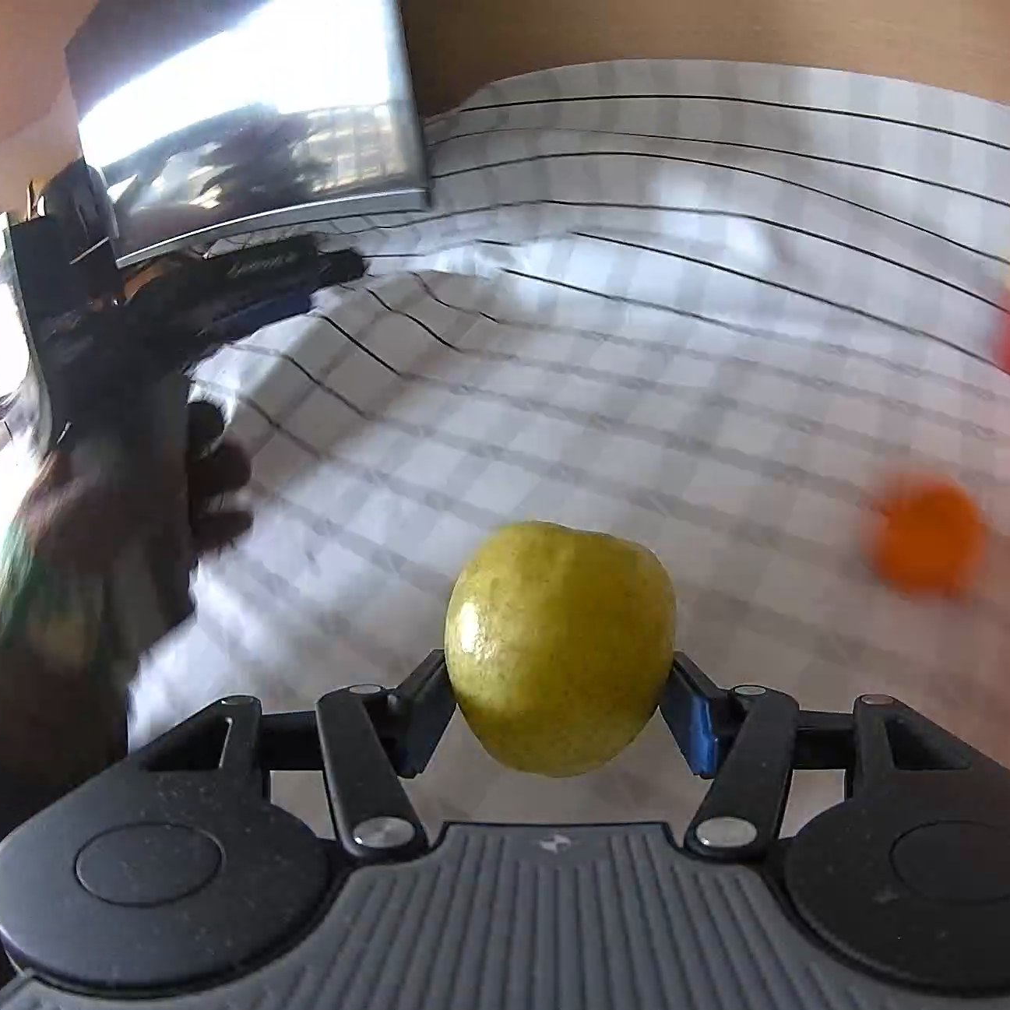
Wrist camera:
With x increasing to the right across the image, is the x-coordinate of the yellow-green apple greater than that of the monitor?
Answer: yes
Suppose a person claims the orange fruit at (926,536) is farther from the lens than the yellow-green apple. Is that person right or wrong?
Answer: right
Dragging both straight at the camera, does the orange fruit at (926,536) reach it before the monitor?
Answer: yes
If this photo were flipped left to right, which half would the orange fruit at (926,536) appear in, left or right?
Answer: left
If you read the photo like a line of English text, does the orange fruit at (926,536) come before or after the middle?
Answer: after
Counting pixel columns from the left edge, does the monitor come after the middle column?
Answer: no
